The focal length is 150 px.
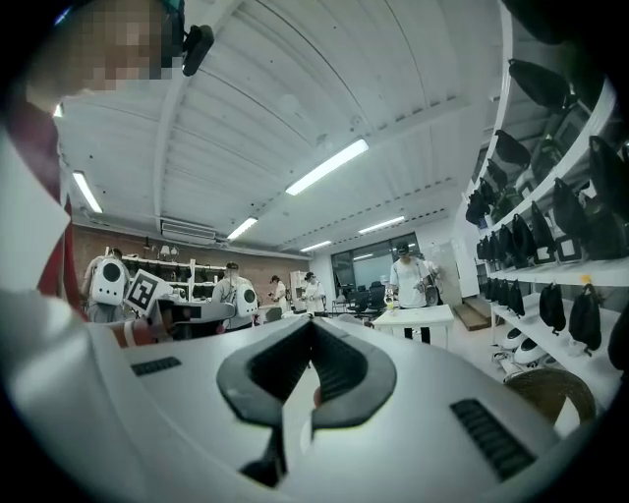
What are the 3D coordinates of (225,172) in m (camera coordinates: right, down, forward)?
(-1.312, -1.107, 1.889)

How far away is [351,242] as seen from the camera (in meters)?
5.334

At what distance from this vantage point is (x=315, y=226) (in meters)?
4.160

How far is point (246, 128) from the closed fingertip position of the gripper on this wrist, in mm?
1982

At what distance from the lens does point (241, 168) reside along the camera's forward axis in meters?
1.883

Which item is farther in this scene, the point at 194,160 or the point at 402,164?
the point at 402,164

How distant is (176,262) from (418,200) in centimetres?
589.2

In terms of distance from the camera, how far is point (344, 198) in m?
2.952

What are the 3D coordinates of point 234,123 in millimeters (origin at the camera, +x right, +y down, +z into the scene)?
(-864, -1347, 1224)

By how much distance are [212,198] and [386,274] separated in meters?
5.292

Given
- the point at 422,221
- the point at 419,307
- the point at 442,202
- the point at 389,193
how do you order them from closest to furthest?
the point at 419,307 → the point at 389,193 → the point at 442,202 → the point at 422,221

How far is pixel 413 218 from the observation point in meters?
4.238

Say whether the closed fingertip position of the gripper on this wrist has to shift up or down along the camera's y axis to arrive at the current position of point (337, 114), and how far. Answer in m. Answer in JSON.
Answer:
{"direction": "up", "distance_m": 1.488}

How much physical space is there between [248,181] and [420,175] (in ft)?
10.005

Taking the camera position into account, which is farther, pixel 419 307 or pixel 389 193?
pixel 389 193

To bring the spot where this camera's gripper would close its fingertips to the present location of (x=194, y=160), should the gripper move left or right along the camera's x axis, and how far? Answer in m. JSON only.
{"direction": "left", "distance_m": 1.633}

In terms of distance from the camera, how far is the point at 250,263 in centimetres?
462.5

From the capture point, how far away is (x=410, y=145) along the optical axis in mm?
1659

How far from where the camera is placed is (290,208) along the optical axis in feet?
10.242

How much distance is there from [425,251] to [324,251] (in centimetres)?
342.2

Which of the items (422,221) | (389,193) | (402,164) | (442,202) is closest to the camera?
(402,164)

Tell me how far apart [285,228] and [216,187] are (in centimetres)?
215.6

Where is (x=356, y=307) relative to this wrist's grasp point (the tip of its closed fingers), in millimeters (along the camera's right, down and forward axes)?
(1361, 1900, 4298)

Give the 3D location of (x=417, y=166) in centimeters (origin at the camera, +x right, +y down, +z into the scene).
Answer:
(177.6, -137.3, 205.4)

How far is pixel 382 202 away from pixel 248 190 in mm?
2876

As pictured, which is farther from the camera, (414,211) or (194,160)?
(414,211)

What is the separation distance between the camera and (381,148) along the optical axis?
175.6 cm
